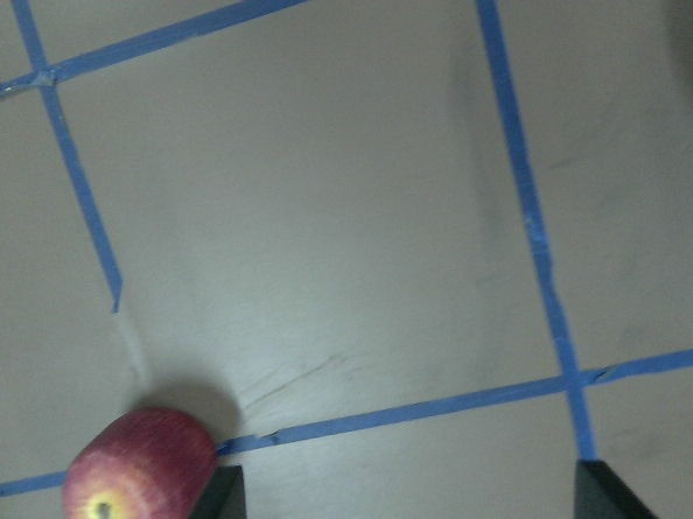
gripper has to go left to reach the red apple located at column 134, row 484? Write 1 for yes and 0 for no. 1
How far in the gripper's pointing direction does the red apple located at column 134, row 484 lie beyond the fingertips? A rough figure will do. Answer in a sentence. Counting only the direction the gripper points, the red apple located at column 134, row 484 is ahead of the jaw tips by 11 cm.
